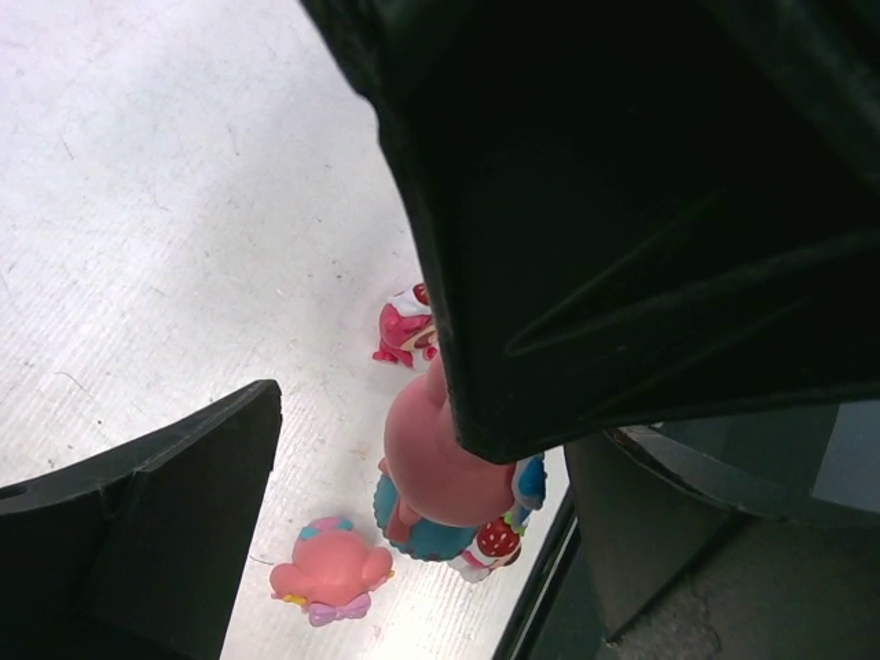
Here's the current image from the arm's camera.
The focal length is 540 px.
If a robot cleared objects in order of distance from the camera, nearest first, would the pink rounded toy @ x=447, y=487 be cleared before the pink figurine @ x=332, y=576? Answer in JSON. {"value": "yes"}
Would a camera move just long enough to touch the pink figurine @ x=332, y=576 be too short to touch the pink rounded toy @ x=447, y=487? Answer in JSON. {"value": "no"}
